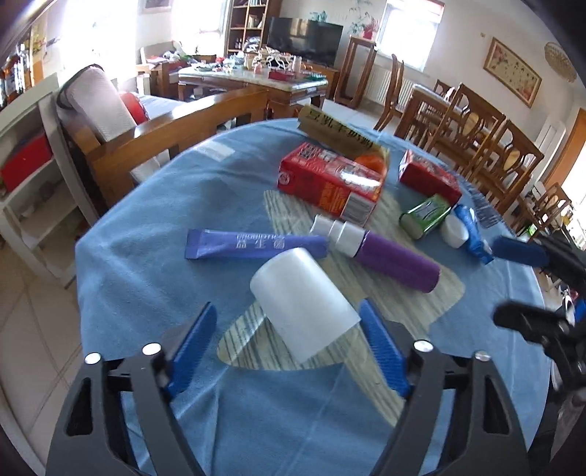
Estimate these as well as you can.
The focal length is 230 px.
Prompt: I need the width of the white plastic cup located at (x=302, y=303).
Response: About 4.9 cm across.

